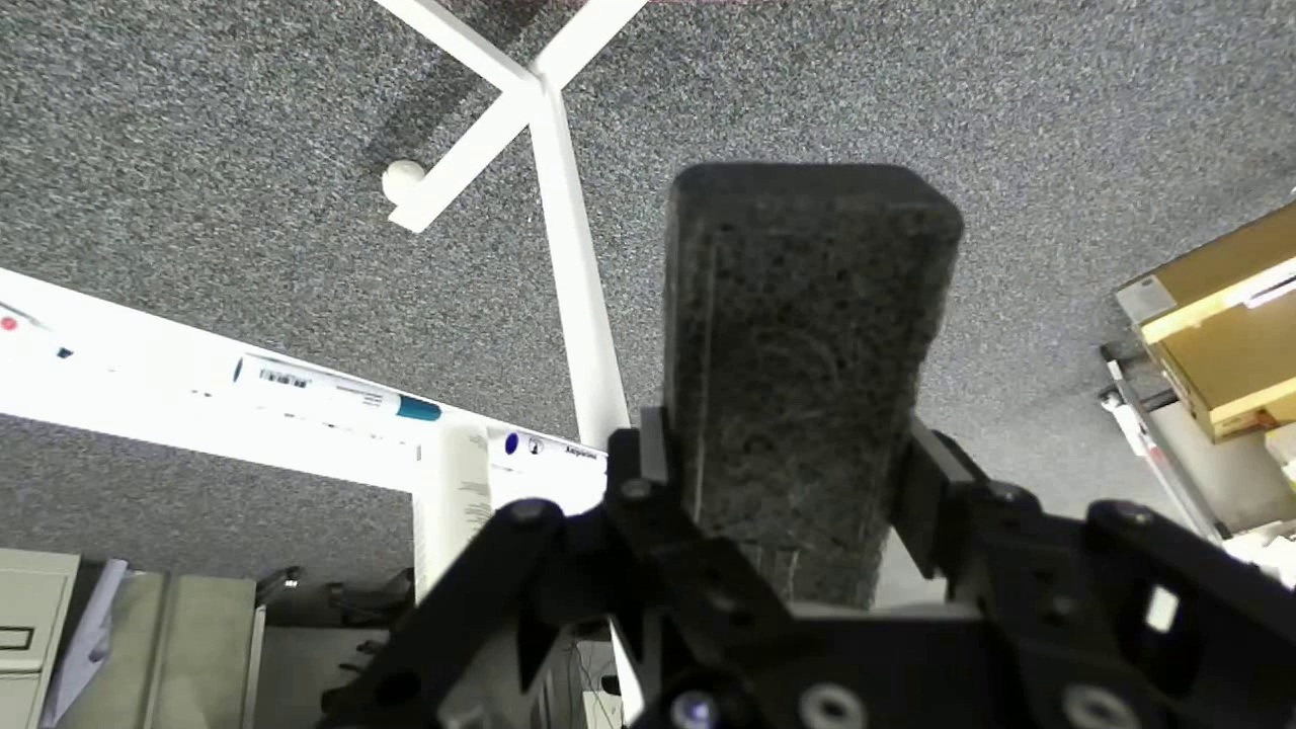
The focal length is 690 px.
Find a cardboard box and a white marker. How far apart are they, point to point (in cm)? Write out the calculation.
Cardboard box: pixel (1239, 266), depth ~ 197.0 cm
White marker: pixel (290, 386), depth ~ 39.9 cm
Difference across the image ~ 193.2 cm
Depth difference = 197.0 - 39.9 = 157.1 cm
Straight-line distance = sqrt(difference across the image**2 + depth difference**2) = sqrt(193.2**2 + 157.1**2) = 249.0 cm
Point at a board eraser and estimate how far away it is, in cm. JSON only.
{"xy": [812, 246], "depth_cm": 12.9}
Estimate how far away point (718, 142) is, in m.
1.33
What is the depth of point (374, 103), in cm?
113.4
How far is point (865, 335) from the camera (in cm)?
13.7
